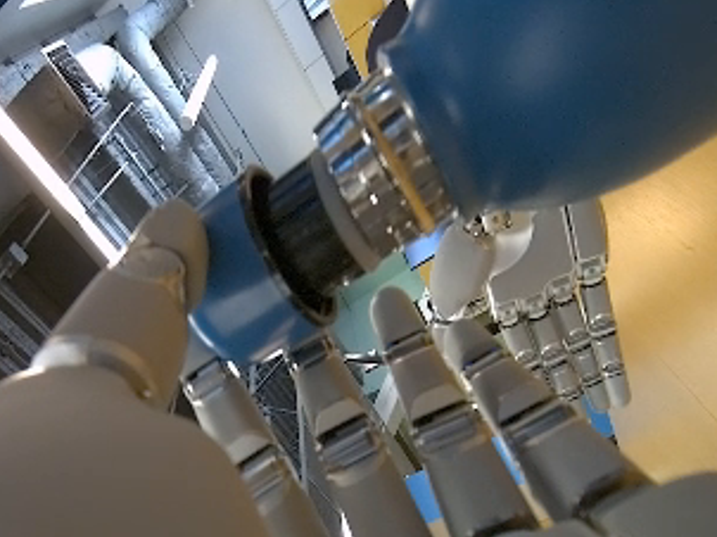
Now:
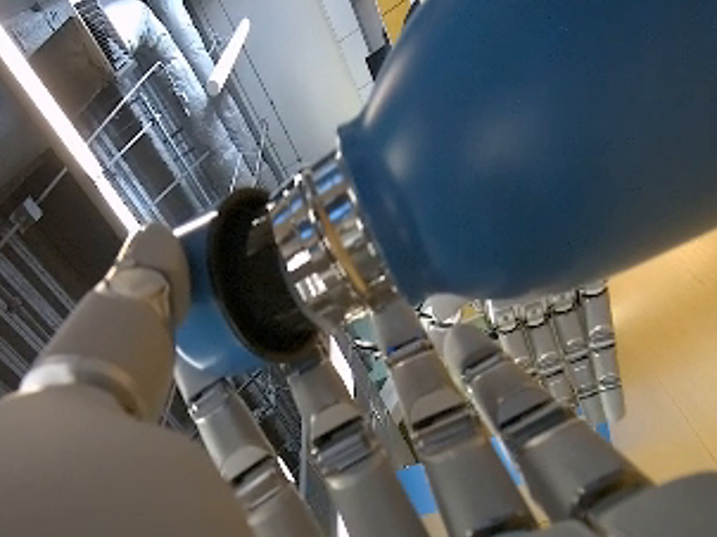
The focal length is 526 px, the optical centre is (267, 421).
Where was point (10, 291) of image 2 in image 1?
[0, 336]
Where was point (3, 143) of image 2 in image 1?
out of view
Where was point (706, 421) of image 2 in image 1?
[709, 386]
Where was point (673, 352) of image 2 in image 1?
[668, 323]
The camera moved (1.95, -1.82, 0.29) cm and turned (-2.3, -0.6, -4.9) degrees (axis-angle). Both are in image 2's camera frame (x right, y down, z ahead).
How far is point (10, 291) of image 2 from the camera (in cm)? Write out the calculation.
In image 1: (0, 336)
Lens distortion: small, but non-square pixels can throw off triangulation
Depth ≈ 371.4 cm
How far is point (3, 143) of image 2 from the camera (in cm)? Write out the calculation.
In image 1: out of view, so can't triangulate
Depth ≈ 269.4 cm
